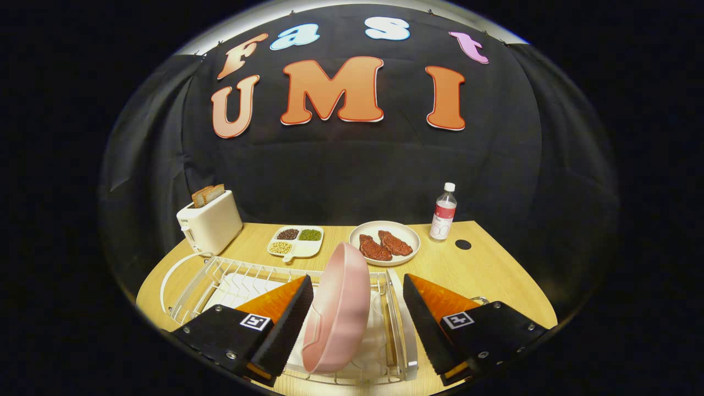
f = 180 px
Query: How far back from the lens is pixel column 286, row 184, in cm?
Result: Approximately 62.2 centimetres.
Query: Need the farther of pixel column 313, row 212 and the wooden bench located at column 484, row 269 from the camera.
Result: Pixel column 313, row 212.
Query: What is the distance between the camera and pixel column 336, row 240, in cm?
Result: Approximately 51.5 centimetres.
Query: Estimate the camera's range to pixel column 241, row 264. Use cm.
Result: Approximately 29.3 centimetres.
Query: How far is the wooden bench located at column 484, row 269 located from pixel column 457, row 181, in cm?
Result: Approximately 37.9 centimetres.
